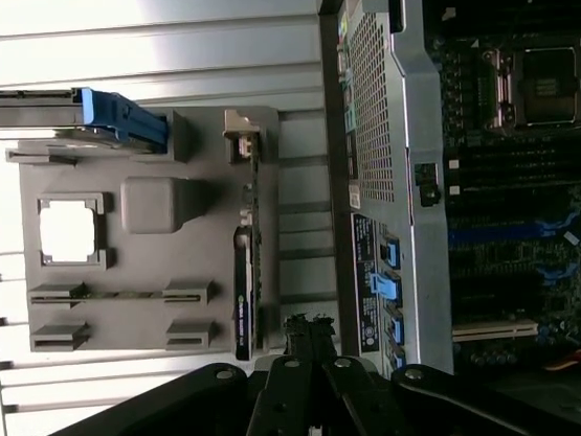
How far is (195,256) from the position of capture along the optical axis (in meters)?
0.352

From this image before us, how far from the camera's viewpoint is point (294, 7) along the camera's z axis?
0.339 m

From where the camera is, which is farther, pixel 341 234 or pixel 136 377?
pixel 136 377

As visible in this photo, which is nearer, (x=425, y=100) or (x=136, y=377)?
(x=425, y=100)

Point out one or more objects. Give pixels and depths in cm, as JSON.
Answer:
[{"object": "grey holder tray", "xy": [152, 260], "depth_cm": 35.1}, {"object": "square processor chip", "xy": [68, 231], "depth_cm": 33.2}, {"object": "open computer case", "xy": [412, 114], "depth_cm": 18.5}, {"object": "gpu", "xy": [243, 292], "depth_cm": 28.0}, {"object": "bare processor socket", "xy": [543, 87], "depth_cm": 33.1}]

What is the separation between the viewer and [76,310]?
0.353 meters

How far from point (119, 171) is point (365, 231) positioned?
0.697ft

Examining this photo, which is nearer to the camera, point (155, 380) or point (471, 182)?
point (471, 182)

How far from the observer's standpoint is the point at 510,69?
328 millimetres

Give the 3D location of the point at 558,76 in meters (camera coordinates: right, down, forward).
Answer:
(0.217, -0.114, 0.331)

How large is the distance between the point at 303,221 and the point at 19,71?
27.3cm

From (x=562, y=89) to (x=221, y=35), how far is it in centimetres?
28.3

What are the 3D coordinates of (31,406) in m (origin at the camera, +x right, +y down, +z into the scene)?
(-0.235, 0.171, 0.370)

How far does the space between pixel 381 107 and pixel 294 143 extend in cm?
13.7

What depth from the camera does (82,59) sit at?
0.341 meters

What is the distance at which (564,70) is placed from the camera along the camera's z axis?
0.330 m

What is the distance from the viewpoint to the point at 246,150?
269 mm

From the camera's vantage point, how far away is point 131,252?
0.350 meters
